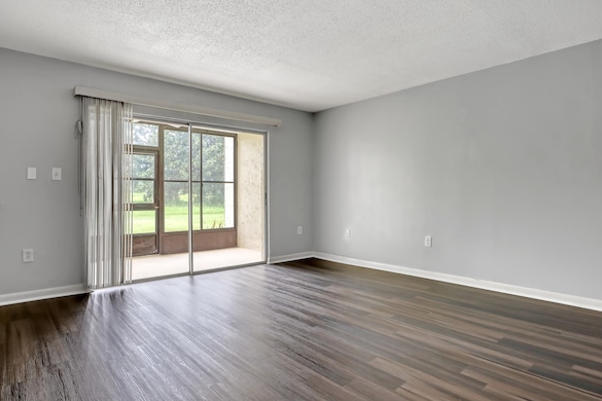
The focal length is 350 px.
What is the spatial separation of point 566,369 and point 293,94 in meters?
4.13

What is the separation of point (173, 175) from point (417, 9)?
11.9 feet

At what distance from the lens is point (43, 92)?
3535 millimetres

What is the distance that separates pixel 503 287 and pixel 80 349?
400cm

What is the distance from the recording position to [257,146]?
573 centimetres

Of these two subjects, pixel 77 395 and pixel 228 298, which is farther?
pixel 228 298

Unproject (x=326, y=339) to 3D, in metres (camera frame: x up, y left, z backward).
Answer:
(-1.02, -0.19, -2.56)

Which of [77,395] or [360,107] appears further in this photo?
[360,107]

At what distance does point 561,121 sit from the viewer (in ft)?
11.2

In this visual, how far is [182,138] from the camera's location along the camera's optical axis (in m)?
4.73

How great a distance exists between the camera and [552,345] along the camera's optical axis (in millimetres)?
2457

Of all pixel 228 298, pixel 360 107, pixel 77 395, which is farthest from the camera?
pixel 360 107

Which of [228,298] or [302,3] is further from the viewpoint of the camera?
[228,298]

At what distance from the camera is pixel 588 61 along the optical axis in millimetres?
3239

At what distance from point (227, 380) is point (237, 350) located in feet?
1.32

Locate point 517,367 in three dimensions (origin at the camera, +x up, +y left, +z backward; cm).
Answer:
(-102, -132, -214)

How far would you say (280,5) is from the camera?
8.39 ft

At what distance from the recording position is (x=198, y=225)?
5.45 m

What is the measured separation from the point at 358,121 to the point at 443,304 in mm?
2976

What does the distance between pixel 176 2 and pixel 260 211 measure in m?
3.51

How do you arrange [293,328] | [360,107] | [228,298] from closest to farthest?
[293,328], [228,298], [360,107]

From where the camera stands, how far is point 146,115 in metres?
4.17

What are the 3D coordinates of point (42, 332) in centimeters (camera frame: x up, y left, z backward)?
(-102, 200, -268)
